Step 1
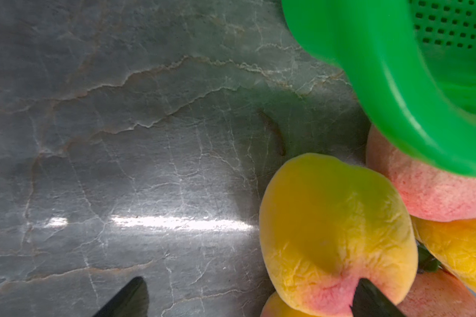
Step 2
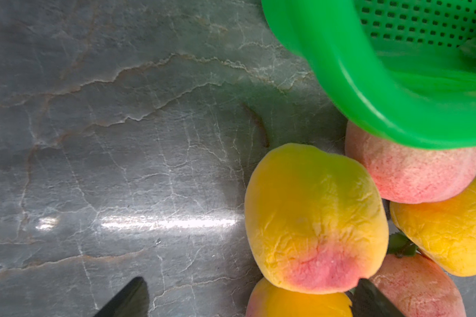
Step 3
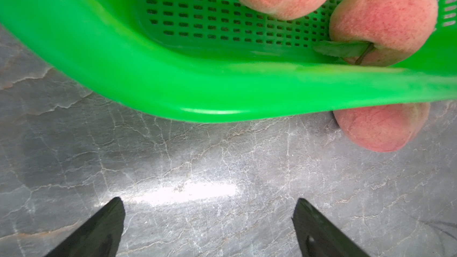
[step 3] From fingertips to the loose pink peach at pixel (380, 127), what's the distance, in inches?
The loose pink peach at pixel (380, 127) is 6.8 inches away.
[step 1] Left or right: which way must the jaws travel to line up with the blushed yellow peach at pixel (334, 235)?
Hmm, right.
